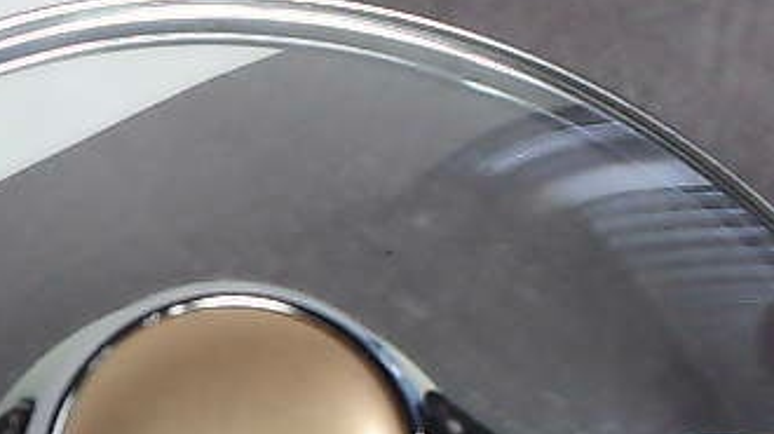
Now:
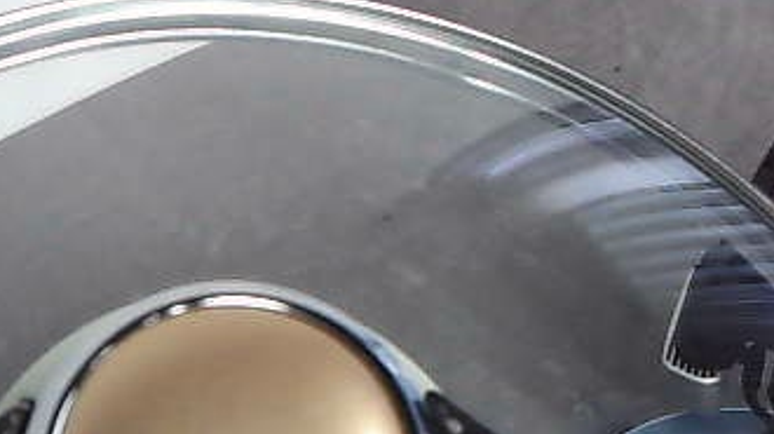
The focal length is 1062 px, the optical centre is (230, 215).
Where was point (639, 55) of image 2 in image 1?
[635, 95]
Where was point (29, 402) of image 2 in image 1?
on the gripper
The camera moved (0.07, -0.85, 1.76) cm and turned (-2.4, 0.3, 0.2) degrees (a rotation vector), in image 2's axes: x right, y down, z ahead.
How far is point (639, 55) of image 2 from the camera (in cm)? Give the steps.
In image 1: (635, 95)
Lens distortion: small
Without the rotation = (635, 95) rotated by (2.4, -0.3, -0.2) degrees = (630, 49)
Shift in x = 630 − 639 = -9 px, too small to triangulate
Estimated depth ≈ 83.2 cm
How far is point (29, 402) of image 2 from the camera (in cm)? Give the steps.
In image 1: it moves with the camera, so can't triangulate
Estimated depth ≈ 12.2 cm
